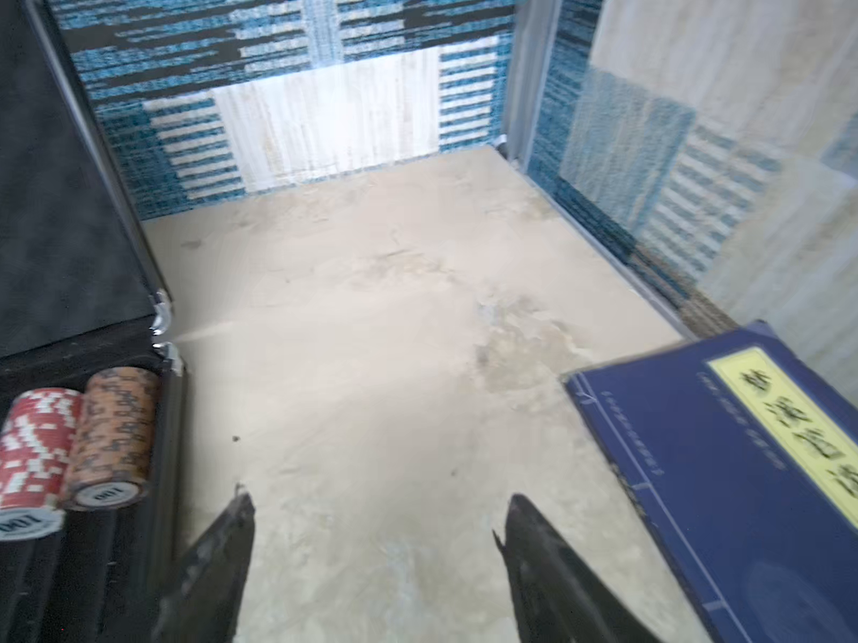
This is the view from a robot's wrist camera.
Give the along-axis distance from the fingertip plane to the dark blue book at <764, 490>.
A) 7.3 centimeters
B) 13.1 centimeters

A

Give the horizontal offset in the image from the fingertips to the dark blue book at <764, 490>.
A) right: 20.4 centimeters
B) left: 20.4 centimeters

A

